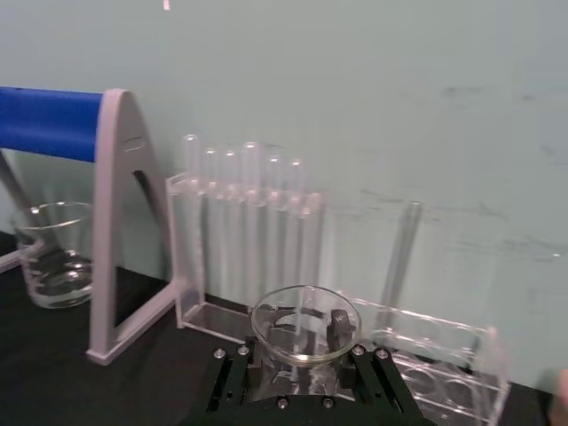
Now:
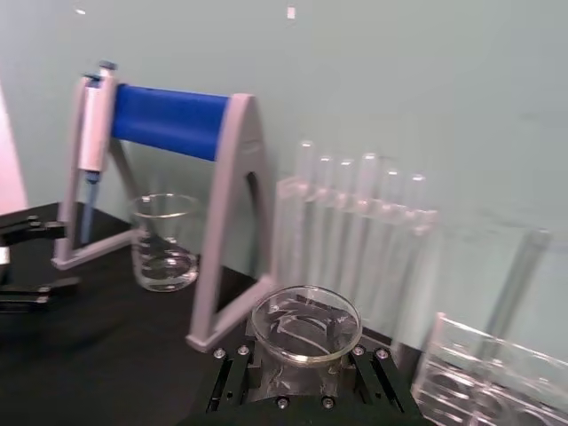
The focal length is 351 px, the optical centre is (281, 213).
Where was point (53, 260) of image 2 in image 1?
out of view
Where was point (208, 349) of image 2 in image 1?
[109, 361]
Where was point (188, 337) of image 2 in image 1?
[88, 352]
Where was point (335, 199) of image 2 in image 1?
[225, 190]
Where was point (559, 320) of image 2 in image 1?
[436, 282]
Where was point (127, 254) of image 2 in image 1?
[19, 273]
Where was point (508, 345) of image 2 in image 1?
[398, 313]
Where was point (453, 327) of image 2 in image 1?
[352, 302]
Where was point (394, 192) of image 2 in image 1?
[278, 178]
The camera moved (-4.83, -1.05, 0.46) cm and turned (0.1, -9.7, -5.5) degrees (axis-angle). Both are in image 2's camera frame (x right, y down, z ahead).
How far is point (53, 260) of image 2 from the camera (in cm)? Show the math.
Same point in image 1: out of view, so can't triangulate
Estimated depth ≈ 51.3 cm
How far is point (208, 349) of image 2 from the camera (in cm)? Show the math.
Same point in image 1: (109, 361)
Lens distortion: small
Corrected for the turn = (109, 361) rotated by (-0.1, 9.7, 5.5) degrees = (165, 338)
Parallax in x = 165 - 208 = -43 px
Pixels from centre = 165 - 281 = -116 px
Depth = (focal length × move right - pixels from centre × move ahead) / parallax = (351 × (-4.83) - (-116) × 0.46) / (-43) = (-1695.33 - (-53.36)) / (-43) = -1641.97 / (-43) = 38.2 cm
